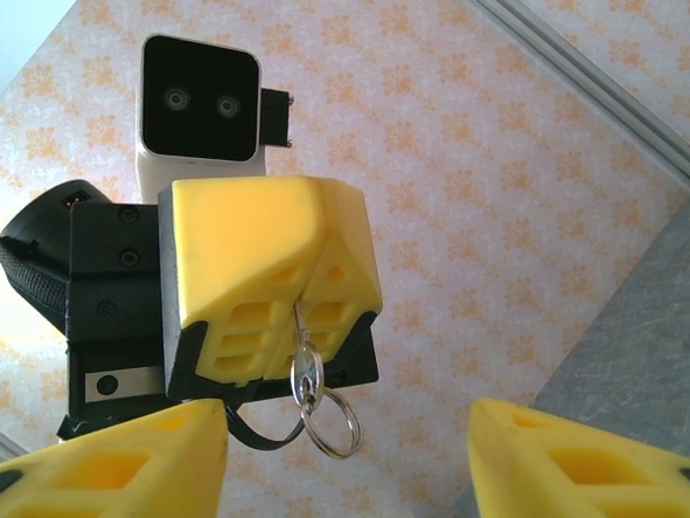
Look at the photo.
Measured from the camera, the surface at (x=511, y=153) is 0.74 metres away.
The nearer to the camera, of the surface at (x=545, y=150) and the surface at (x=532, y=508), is the surface at (x=532, y=508).
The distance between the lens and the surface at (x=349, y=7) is 0.72 metres.
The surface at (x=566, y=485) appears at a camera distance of 0.06 metres.
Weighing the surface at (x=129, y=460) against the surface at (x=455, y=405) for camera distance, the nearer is the surface at (x=129, y=460).
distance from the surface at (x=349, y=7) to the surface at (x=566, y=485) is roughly 0.79 metres
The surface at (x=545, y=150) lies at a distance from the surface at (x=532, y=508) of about 0.77 metres.
